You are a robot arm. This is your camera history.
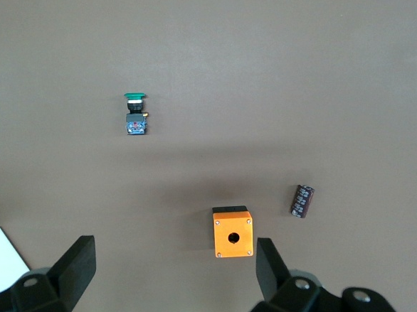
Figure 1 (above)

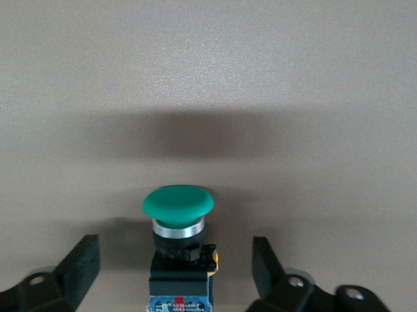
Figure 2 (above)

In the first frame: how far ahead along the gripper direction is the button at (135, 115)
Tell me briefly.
The button at (135, 115): 36.5 centimetres.
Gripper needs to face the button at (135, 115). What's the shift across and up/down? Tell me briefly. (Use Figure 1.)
10.0 centimetres left and 7.3 centimetres up in the tool frame.
